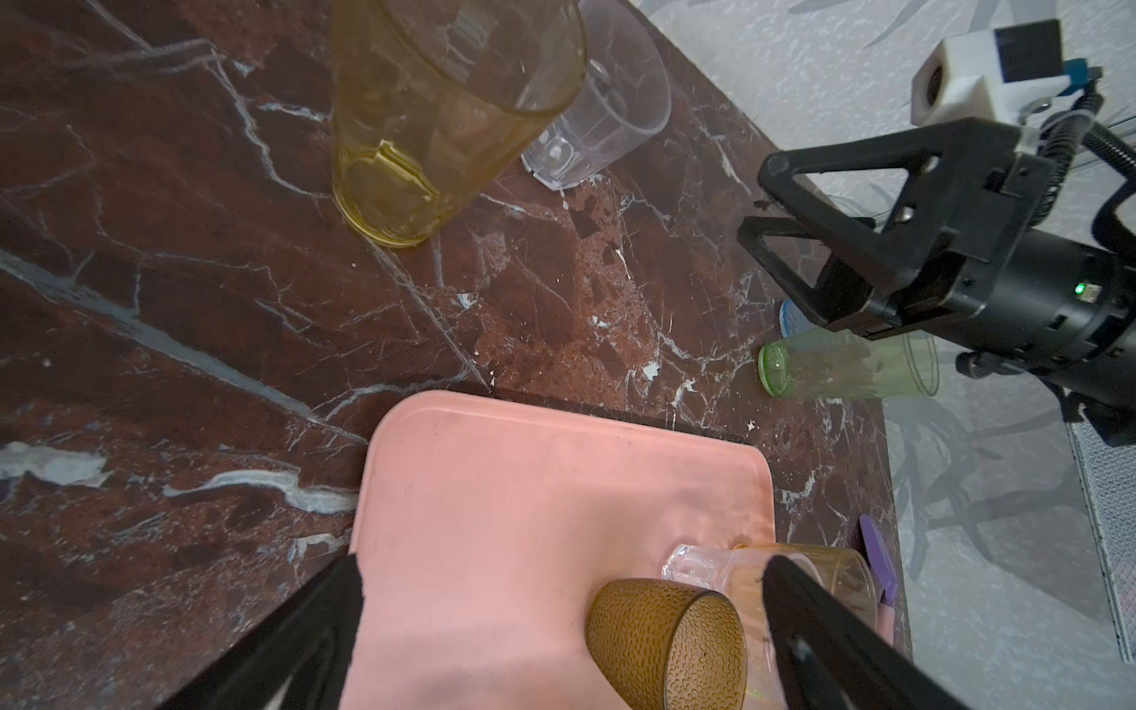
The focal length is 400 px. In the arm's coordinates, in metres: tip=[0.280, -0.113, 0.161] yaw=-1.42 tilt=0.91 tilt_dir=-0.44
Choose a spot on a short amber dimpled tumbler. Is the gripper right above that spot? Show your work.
Short amber dimpled tumbler: at (439, 122)
Going straight down, the gripper lands at: (396, 517)
Gap right in the image ≈ -0.029 m, after correcting for the viewing angle (in raw pixels, the point is right of the landing spot)
Gap up in the image ≈ 0.128 m
Image right, in the arm's axes = (cos(yaw), sin(yaw)) = (cos(-1.42), sin(-1.42)) = (0.150, -0.989)
Image up, in the arm's axes = (-sin(yaw), cos(yaw)) = (0.989, 0.150)
Move = gap right · image right + gap up · image up = -0.029 · (0.150, -0.989) + 0.128 · (0.989, 0.150) = (0.122, 0.048) m
New position = tip + move = (0.280, -0.113) + (0.122, 0.048) = (0.402, -0.065) m
Distance to move = √(0.122² + 0.048²) = 0.131 m
Lined up (within 0.02 m)? 0.131 ≥ 0.02, so no
